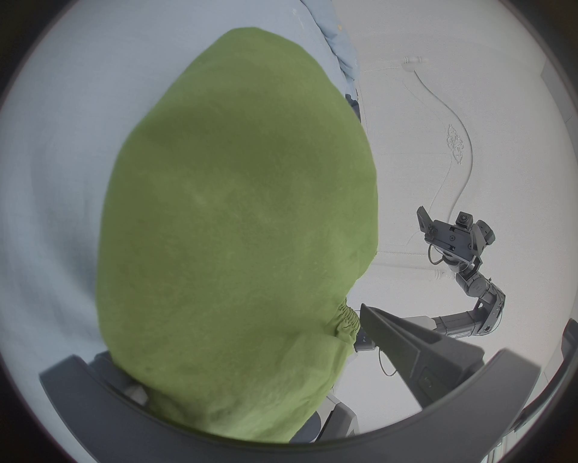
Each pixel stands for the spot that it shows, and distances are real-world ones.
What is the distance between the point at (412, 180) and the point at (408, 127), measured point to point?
I'd say 30.6 cm.
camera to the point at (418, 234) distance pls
The point at (418, 234) sits about 66.3 cm away.
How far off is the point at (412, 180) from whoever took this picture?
Maybe 65.8 cm.
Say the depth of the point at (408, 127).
I'd say 62.6 cm.
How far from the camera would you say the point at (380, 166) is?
That's 73.9 cm.
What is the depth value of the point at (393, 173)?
About 70.7 cm.
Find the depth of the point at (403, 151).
Looks like 66.2 cm.
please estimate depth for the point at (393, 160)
Estimated at 69.8 cm.
